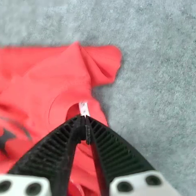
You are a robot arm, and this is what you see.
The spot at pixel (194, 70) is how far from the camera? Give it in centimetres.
~22.3 centimetres
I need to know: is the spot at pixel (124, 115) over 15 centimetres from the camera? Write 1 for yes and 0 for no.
1
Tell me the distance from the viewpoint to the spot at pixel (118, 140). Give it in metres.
~0.105 metres
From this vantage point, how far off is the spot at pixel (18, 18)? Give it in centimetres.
~19.4 centimetres
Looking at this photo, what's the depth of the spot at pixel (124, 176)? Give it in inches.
~3.2 inches
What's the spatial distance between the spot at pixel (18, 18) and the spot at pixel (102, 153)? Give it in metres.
~0.171 metres
